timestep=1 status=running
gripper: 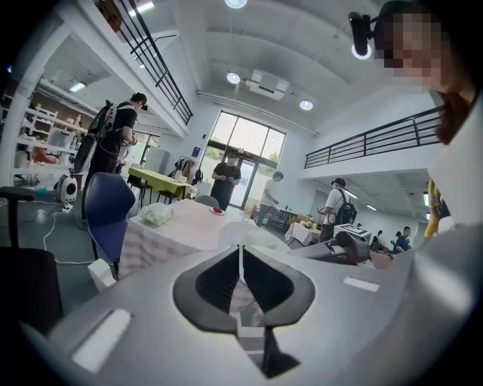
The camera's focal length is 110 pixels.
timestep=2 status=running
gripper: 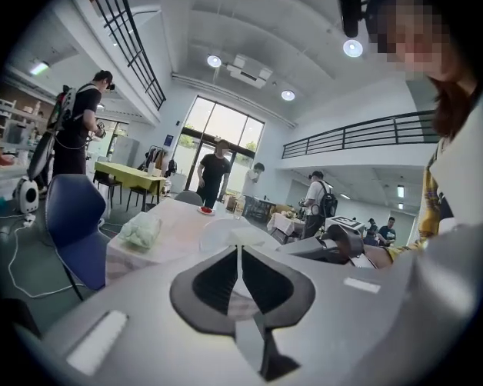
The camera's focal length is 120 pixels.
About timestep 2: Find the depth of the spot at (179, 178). 4.00 meters
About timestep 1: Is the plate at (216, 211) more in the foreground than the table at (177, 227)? no
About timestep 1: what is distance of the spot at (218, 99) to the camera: 4.15 meters
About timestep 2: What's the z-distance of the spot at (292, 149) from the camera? 4.71 meters
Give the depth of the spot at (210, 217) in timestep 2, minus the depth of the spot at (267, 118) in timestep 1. -3.96 meters
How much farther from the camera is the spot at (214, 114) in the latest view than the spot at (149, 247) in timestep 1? 3.92 meters
